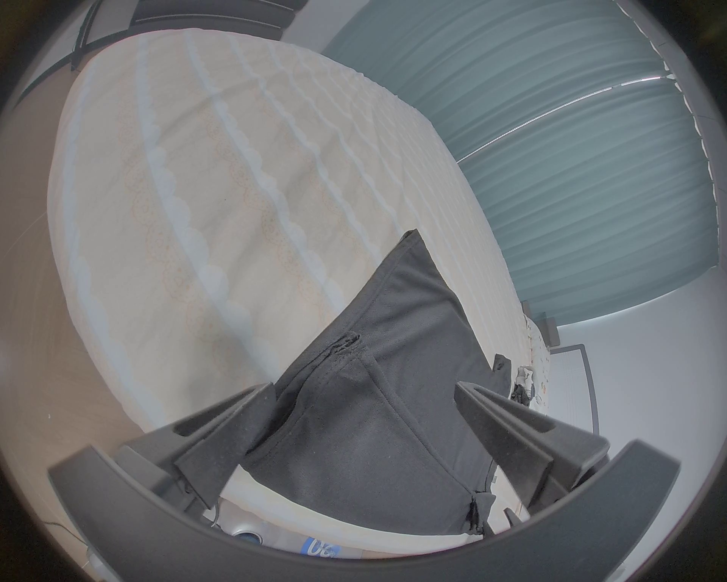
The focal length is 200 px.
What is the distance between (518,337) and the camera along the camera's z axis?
81.6 centimetres

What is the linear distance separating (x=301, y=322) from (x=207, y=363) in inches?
2.74

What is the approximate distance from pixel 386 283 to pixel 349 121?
0.296 m

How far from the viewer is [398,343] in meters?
0.200

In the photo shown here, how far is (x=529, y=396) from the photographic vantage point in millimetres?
510

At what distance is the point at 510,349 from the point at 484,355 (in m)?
0.400

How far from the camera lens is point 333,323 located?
0.160m

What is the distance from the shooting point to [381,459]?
0.149 m

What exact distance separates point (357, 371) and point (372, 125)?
43.5cm

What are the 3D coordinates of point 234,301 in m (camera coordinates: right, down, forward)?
(-0.082, 0.006, 0.112)

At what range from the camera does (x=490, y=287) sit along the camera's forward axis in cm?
57.6

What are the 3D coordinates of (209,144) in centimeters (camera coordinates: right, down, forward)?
(-12.8, -12.4, 11.4)

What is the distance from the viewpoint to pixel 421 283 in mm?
256

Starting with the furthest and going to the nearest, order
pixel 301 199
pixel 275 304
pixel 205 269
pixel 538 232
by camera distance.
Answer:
pixel 538 232 > pixel 301 199 > pixel 275 304 > pixel 205 269

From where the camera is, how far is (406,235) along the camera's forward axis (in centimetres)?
27.3

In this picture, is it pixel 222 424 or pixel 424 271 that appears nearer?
pixel 222 424

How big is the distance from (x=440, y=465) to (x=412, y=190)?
17.87 inches

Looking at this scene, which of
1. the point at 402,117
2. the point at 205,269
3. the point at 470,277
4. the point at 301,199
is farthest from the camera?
the point at 402,117

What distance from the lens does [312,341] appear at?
144mm

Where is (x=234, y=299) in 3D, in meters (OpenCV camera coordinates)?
(-0.082, 0.005, 0.113)

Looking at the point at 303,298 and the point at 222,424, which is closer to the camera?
the point at 222,424

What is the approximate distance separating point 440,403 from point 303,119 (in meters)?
0.414

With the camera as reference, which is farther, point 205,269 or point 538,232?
point 538,232
